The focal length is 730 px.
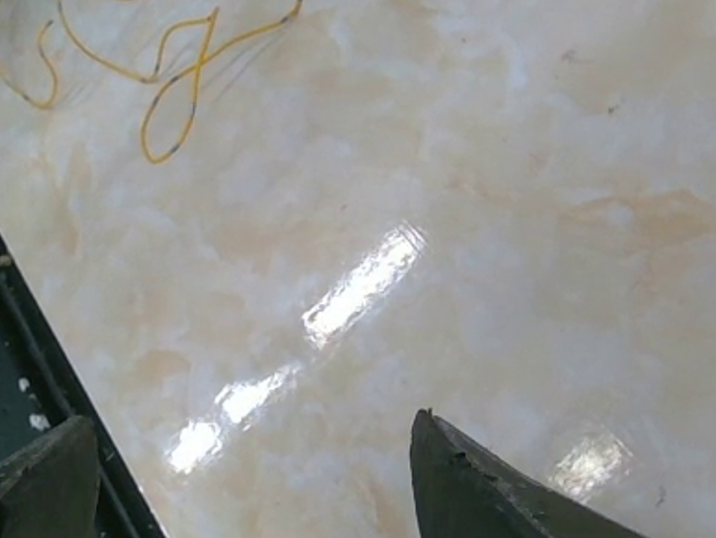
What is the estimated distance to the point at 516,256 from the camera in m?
0.22

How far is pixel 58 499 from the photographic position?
10.9 cm

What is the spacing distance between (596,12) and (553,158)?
4.9cm

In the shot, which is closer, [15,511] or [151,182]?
[15,511]

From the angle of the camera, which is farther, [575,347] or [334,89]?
[334,89]

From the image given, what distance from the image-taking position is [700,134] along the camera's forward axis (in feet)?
0.70

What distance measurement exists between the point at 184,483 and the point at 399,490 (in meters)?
0.07

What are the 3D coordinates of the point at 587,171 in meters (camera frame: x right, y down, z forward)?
(0.066, -0.028, 0.222)

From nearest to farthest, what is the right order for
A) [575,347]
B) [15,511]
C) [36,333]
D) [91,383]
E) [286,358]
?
[15,511] < [575,347] < [286,358] < [91,383] < [36,333]

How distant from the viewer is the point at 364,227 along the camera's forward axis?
0.24m

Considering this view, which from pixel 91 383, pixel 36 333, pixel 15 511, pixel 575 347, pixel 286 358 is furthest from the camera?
pixel 36 333

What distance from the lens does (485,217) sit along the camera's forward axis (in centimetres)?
22.8

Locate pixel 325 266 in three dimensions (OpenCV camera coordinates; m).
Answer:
(-0.011, -0.001, 0.242)

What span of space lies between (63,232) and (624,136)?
20.9cm

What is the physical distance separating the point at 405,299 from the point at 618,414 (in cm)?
6.9

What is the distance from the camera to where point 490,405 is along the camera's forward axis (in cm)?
20.8

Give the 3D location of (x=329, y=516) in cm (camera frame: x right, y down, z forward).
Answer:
(-0.8, 7.4, 21.3)

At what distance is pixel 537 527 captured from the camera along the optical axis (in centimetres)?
9.0

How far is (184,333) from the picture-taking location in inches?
9.95

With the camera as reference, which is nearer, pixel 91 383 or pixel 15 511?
pixel 15 511

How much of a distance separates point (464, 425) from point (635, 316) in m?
0.05

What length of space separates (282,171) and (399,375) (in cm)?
8.7

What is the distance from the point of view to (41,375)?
10.72 inches
